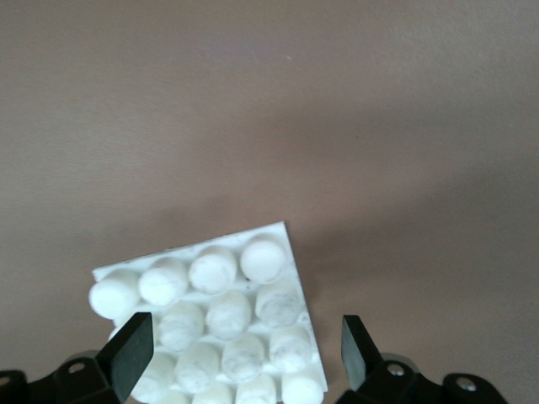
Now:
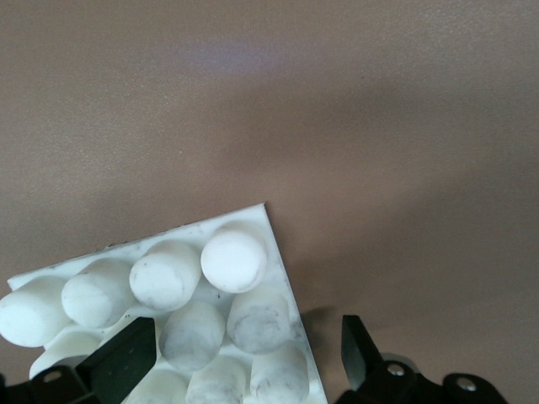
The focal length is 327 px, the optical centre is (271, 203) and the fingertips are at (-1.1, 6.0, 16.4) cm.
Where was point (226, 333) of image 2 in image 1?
[254, 313]
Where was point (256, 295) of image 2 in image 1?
[277, 287]
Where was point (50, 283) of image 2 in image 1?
[127, 273]
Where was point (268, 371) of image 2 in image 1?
[283, 341]
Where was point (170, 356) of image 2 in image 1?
[214, 329]
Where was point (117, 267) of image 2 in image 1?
[177, 263]
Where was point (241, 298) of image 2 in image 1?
[266, 288]
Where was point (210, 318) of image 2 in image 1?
[241, 303]
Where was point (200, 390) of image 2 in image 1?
[234, 354]
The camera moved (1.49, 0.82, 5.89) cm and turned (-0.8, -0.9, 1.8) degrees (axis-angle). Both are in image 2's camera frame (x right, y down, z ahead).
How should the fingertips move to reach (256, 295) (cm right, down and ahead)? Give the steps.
Same point in image 1: (277, 287)
Lens distortion: small
Corrected for the turn = (277, 287) rotated by (0.8, 0.9, -1.8) degrees = (285, 282)
Shift in x = 285 − 256 = 29 px
Pixels from centre = 285 − 271 = 14 px
Depth = (focal length × move right − pixels from centre × move ahead) ÷ shift = (327 × 1.49 − 14 × 5.89) ÷ 29 = (487.23 − 82.46) ÷ 29 = 404.77 ÷ 29 = 14.0 cm
Right of the camera = (x − centre x) × depth ÷ focal length = (256 − 271) × 14.0 ÷ 327 = -0.6 cm
Down from the camera = (y − centre y) × depth ÷ focal length = (295 − 203) × 14.0 ÷ 327 = 3.9 cm
From the fingertips = (right, down, depth) − fingertips = (-0.6, 3.9, 14.0) − (-1.1, 6.0, 16.4) = (0.5, -2.1, -2.4) cm
Is that point where the fingertips would close? no
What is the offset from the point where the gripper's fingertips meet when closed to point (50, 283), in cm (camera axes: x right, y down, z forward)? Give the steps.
Same point in image 1: (127, 273)
Lens distortion: small
Corrected for the turn = (127, 273) rotated by (0.8, 0.9, -1.8) degrees = (136, 272)
Shift in x = 136 − 50 = 86 px
Pixels from centre = 136 − 271 = -135 px
Depth = (focal length × move right − pixels from centre × move ahead) ÷ shift = (327 × 1.49 − (-135) × 5.89) ÷ 86 = (487.23 − (-795.15)) ÷ 86 = 1282.38 ÷ 86 = 14.9 cm
Right of the camera = (x − centre x) × depth ÷ focal length = (50 − 271) × 14.9 ÷ 327 = -10.1 cm
Down from the camera = (y − centre y) × depth ÷ focal length = (283 − 203) × 14.9 ÷ 327 = 3.6 cm
From the fingertips = (right, down, depth) − fingertips = (-10.1, 3.6, 14.9) − (-1.1, 6.0, 16.4) = (-9.0, -2.4, -1.5) cm
Is that point where the fingertips would close? no
